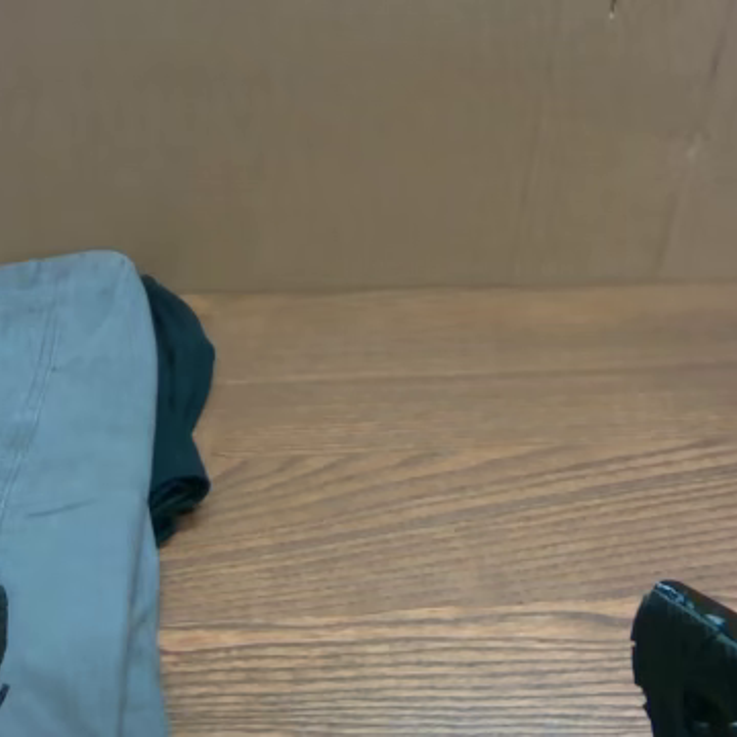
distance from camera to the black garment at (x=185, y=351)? Around 46.3 cm
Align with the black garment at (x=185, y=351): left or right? Left
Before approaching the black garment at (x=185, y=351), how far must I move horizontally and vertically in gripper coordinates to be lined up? Left 9.9 cm, down 11.9 cm
